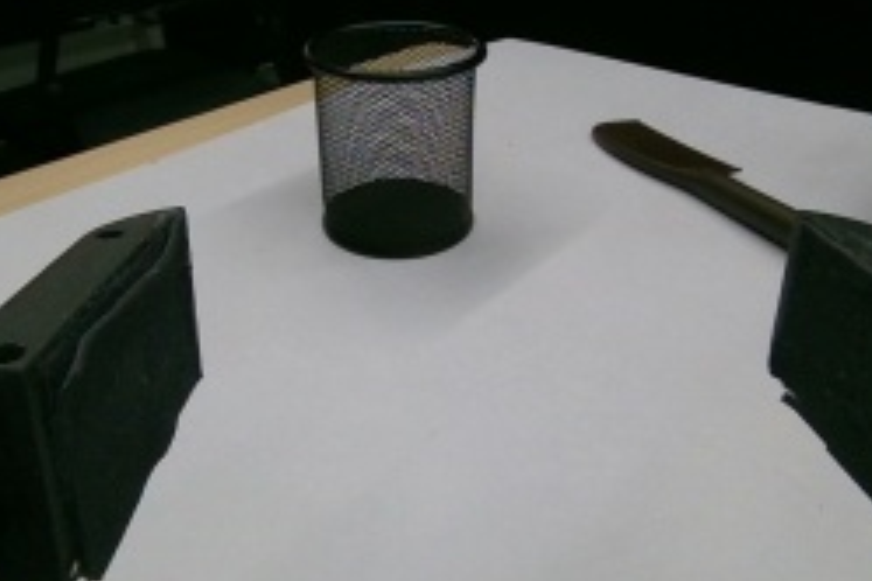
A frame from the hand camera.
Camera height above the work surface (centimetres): 21
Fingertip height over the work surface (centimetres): 15
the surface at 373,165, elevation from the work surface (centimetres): 5
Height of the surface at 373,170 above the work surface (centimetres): 5
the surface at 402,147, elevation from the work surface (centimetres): 6
